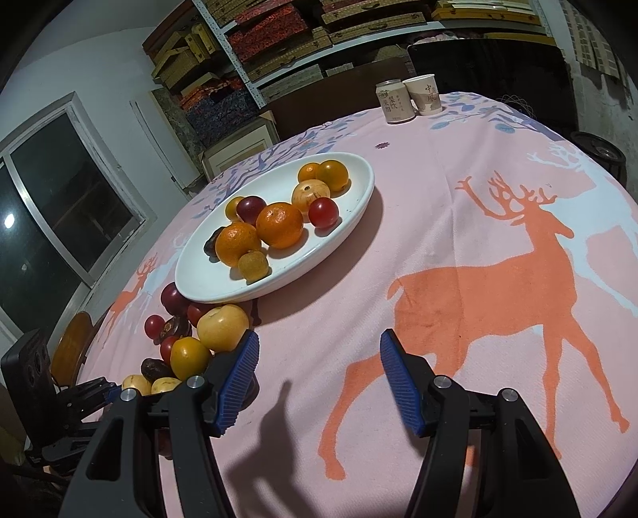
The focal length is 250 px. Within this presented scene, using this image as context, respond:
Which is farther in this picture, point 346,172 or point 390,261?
point 346,172

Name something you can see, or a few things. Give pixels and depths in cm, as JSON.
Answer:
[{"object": "paper cup", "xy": [424, 95], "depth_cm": 36.0}, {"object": "can", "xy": [394, 101], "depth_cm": 37.8}]

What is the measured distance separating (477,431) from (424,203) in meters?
0.190

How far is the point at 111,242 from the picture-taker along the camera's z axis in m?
1.052

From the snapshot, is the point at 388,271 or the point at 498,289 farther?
the point at 388,271

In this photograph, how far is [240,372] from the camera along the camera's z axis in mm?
90

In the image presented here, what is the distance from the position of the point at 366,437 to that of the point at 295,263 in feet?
0.385

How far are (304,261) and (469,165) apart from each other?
202mm

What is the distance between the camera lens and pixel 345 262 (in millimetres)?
199

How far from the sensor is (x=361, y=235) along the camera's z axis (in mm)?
215

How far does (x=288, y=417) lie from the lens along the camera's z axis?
12.5cm

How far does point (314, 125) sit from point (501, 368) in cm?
144.8

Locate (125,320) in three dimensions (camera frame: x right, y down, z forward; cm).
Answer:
(-34.4, 8.6, 32.5)

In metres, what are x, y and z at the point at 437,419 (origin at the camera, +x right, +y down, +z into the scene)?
(0.036, 0.045, 0.059)

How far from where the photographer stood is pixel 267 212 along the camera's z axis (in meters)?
0.222

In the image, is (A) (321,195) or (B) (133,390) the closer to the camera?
(B) (133,390)

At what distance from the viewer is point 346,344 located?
14.2 centimetres

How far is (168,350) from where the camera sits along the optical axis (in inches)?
7.16
